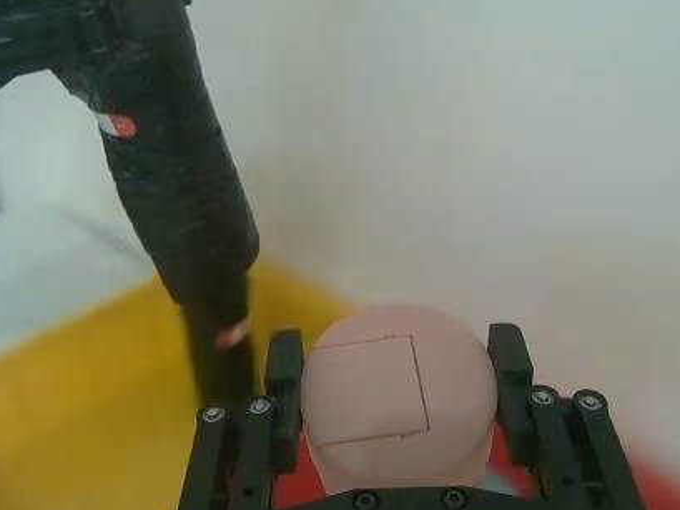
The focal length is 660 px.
> Nearer to camera: the point at x=378, y=354, or the point at x=335, y=22?
the point at x=378, y=354
> For the point at x=429, y=130 and the point at x=273, y=321, which is farther from the camera?
the point at x=273, y=321
> Is the gap between the camera and the point at x=632, y=439 smaller than 8 in?
no
> depth of the point at x=285, y=429
~5.9 in
> I want to know how far the point at x=238, y=464 is from the camera.
~5.5 in
